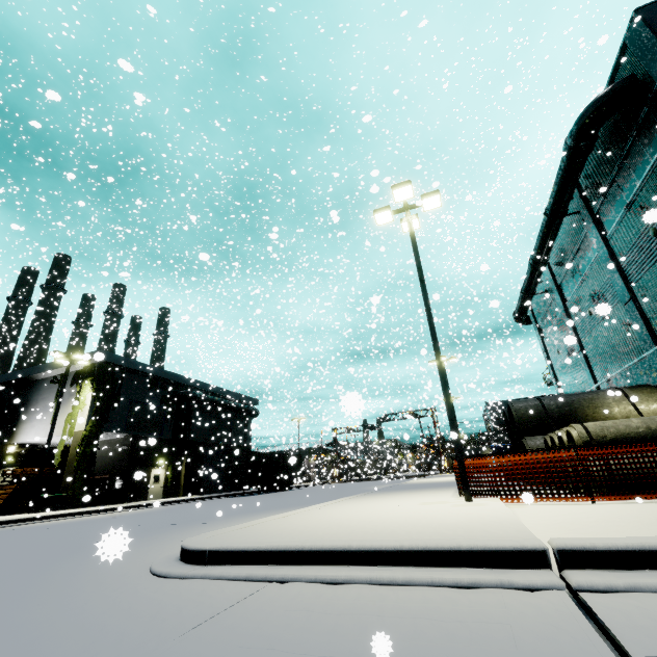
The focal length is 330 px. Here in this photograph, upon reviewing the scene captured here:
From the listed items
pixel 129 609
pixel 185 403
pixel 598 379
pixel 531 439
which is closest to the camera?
pixel 129 609

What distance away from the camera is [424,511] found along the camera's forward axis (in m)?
7.04

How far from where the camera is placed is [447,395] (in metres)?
9.52

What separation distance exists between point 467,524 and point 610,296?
18.5 metres

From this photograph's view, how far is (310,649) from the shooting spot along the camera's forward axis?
2324mm

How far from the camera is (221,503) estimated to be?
20.6 m

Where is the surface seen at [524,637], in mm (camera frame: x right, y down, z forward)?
(1330, 2098, 2265)

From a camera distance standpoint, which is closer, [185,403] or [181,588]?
[181,588]

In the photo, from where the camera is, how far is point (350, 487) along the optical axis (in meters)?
32.0

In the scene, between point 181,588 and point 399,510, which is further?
point 399,510

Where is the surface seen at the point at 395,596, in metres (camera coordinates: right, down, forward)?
(0.64, 2.55, 3.18)

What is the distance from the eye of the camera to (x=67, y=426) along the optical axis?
80.7 ft

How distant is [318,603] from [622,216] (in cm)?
1967

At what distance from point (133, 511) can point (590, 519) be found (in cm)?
2153

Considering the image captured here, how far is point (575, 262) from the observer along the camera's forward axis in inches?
831

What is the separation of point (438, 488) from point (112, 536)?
51.8 ft

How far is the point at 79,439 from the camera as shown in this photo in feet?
75.7

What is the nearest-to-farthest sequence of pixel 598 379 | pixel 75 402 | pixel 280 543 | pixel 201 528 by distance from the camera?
pixel 280 543, pixel 201 528, pixel 75 402, pixel 598 379

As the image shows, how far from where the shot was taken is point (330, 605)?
3072mm

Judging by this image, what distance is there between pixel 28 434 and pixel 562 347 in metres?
42.4

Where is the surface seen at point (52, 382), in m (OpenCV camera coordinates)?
(-22.50, 4.35, 27.12)

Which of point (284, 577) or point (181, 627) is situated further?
point (284, 577)

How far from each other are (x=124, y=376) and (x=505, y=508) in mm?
29273
